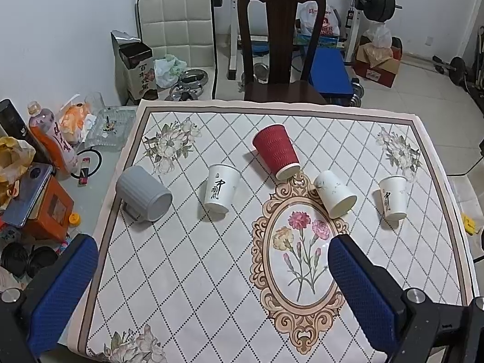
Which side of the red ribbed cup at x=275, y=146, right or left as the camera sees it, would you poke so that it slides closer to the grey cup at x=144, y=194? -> right
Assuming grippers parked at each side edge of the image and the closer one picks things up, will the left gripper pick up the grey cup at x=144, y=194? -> yes
